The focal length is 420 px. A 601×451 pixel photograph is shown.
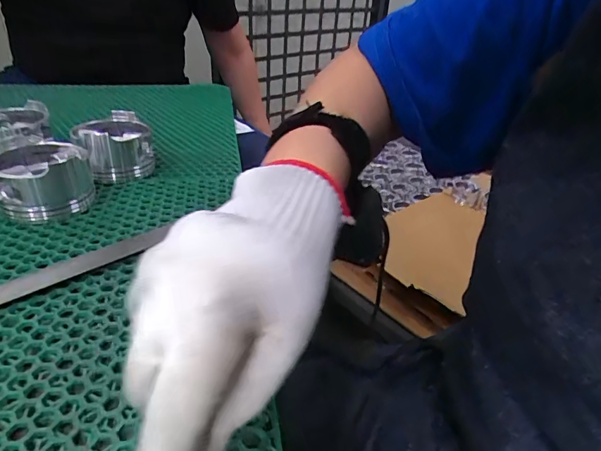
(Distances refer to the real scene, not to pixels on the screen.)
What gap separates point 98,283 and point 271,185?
0.174 metres

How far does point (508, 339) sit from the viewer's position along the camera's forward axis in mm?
218

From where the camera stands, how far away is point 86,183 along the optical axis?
38.2cm

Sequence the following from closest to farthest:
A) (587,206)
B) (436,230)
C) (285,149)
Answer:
(587,206) < (285,149) < (436,230)

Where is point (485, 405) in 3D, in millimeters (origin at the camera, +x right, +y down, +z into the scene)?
(110, 107, 250)

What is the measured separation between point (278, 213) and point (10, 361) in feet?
0.619

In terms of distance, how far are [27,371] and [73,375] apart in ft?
0.085

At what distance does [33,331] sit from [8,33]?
0.864m

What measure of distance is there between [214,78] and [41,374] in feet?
3.520

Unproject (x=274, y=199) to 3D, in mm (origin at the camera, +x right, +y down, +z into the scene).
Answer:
(-12, -12, 197)

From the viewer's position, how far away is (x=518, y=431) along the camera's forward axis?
22.3 centimetres

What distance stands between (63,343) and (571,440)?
273mm

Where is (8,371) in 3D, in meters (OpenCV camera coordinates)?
(-0.165, 0.083, 0.237)

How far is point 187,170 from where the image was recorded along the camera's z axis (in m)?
0.469

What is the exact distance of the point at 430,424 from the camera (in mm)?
302

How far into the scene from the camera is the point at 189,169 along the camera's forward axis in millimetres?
474

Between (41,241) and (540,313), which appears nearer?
(540,313)

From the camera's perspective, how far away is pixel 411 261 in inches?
26.68

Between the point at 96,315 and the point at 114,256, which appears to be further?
the point at 114,256

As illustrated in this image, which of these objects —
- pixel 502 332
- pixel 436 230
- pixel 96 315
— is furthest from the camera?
pixel 436 230

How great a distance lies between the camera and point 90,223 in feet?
1.196

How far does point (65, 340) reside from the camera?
0.259 metres

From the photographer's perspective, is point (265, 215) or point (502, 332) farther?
point (502, 332)
